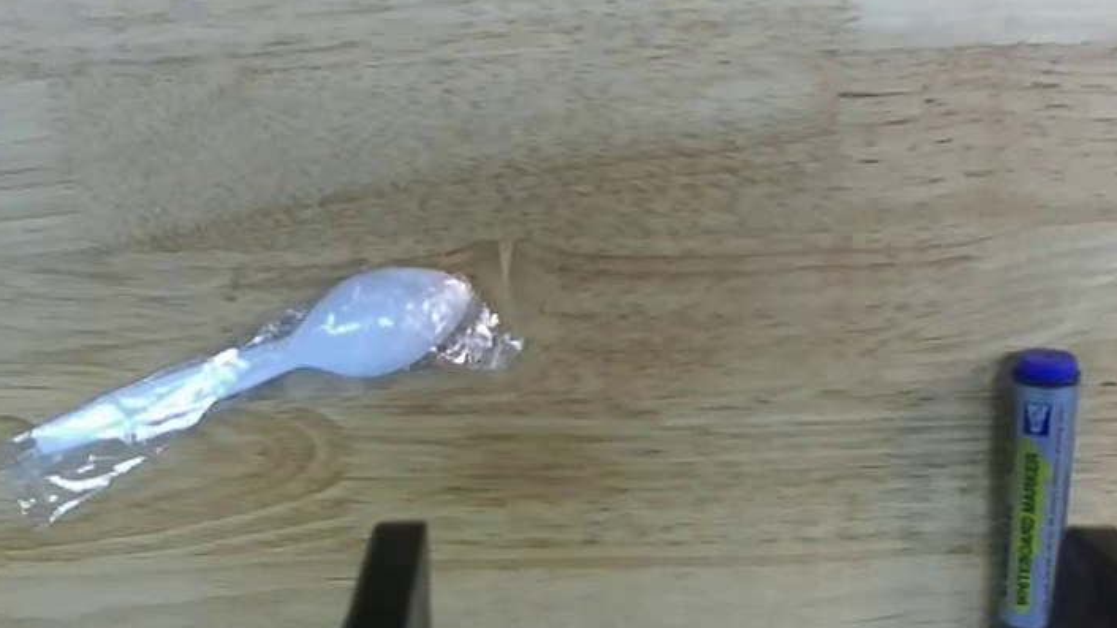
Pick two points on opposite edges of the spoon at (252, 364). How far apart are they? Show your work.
True size ≈ 15.3 cm
Edges: (24, 440), (472, 291)
Size in the image = √((472 − 24)² + (440 − 291)²) = 472 px
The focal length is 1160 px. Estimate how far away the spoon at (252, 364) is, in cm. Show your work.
Depth = focal length × true size / size in the image = 1160 × 15.3 / 472 = 37.6 cm
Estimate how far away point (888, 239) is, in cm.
34.8
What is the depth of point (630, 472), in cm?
37.5
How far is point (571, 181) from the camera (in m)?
0.343
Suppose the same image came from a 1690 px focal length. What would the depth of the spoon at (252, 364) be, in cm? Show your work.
Depth = focal length × true size / size in the image = 1690 × 15.3 / 472 = 54.8 cm
